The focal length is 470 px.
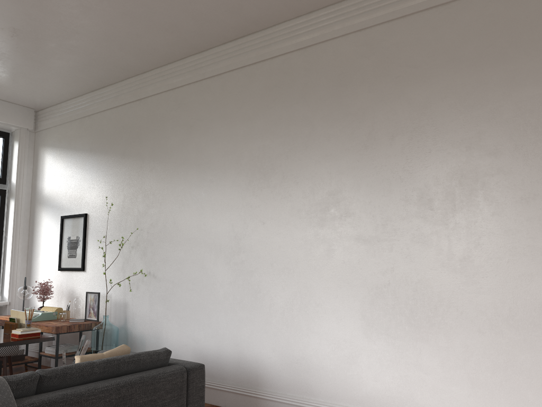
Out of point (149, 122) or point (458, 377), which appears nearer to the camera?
point (458, 377)

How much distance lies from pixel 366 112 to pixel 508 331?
7.08ft

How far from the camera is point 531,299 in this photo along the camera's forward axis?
133 inches

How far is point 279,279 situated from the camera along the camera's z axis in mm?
4665

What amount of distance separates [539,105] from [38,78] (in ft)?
19.8

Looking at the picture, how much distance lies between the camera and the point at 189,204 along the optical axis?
551 centimetres

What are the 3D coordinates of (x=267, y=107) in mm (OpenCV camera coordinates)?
(-42, -1125, 4968)

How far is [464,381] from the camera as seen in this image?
3.58 meters

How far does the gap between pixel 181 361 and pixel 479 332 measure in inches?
94.1

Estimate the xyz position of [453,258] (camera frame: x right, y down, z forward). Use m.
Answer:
(1.44, 0.35, 3.72)

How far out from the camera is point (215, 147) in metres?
5.35

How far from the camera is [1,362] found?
6.29 m

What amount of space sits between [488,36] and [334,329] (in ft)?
9.06

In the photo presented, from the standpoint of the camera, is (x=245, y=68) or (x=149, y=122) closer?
(x=245, y=68)

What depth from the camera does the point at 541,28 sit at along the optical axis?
351cm

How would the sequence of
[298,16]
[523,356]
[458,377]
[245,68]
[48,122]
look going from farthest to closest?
[48,122] > [245,68] > [298,16] > [458,377] > [523,356]

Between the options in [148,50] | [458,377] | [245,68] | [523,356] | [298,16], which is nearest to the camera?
[523,356]

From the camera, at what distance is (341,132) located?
174 inches

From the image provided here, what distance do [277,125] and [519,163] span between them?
231 centimetres

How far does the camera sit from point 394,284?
3.98 m

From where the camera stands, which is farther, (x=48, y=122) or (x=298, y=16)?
(x=48, y=122)

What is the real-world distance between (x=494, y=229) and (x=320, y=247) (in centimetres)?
151

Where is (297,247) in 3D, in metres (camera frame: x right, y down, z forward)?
(0.26, 0.33, 4.58)
